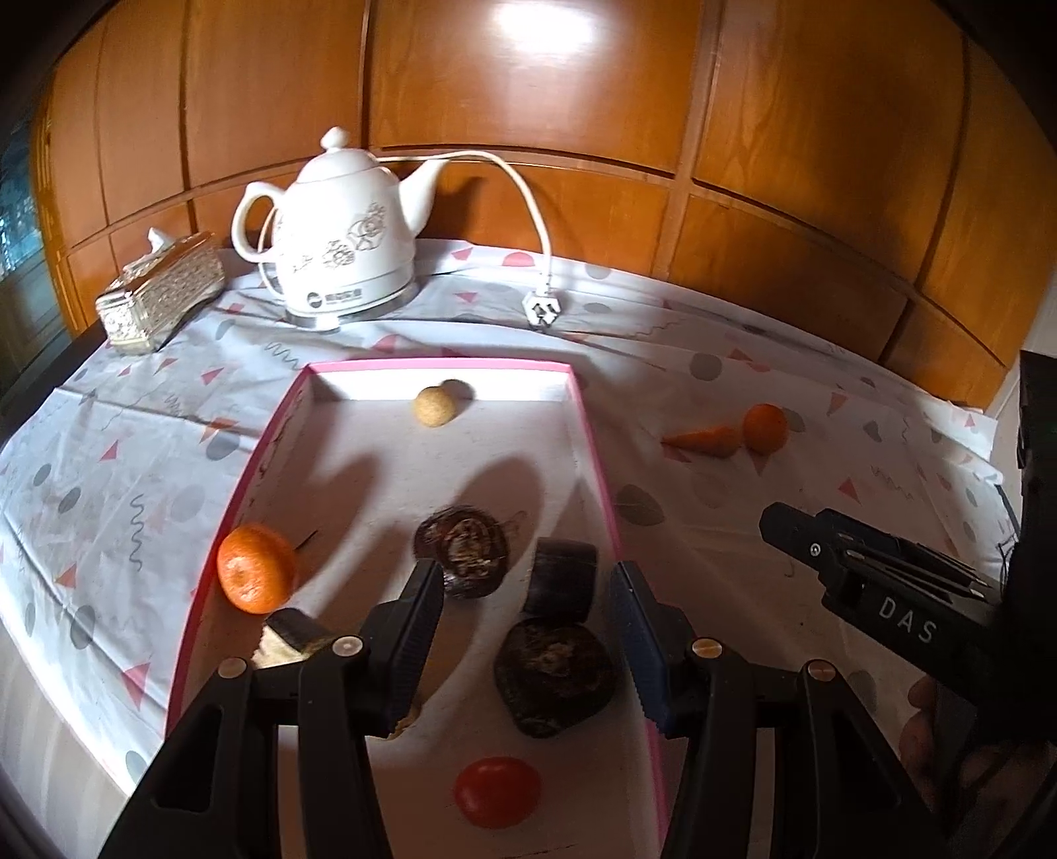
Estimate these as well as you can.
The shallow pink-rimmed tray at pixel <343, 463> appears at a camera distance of 0.226 m.
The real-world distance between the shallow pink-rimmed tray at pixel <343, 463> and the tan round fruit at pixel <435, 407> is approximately 0.066 m.
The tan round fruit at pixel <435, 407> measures 0.025 m across.
